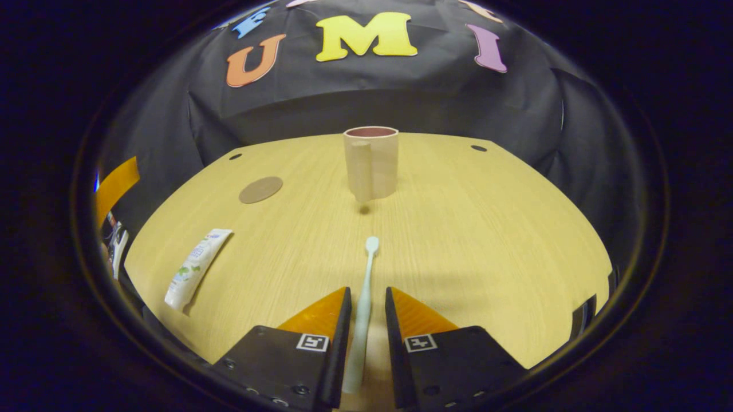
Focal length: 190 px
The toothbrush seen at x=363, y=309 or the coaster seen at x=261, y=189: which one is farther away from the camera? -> The coaster is farther.
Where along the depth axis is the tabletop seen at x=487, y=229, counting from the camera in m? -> 0.209 m from the camera.
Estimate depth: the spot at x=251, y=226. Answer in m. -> Estimated at 0.230 m.
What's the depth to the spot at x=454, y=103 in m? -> That's 0.481 m.
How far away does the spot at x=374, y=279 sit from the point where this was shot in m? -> The spot at x=374, y=279 sits about 0.166 m away.
